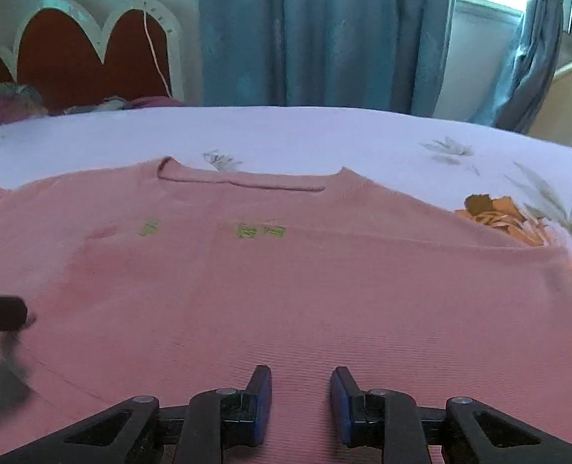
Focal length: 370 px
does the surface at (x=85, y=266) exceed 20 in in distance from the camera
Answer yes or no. no
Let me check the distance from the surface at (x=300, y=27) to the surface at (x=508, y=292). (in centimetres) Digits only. 117.7
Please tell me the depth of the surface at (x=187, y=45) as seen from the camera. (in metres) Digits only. 1.310
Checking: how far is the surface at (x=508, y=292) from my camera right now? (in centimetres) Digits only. 20.0
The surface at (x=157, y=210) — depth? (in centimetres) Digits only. 28.1
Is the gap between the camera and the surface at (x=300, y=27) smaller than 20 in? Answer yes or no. no
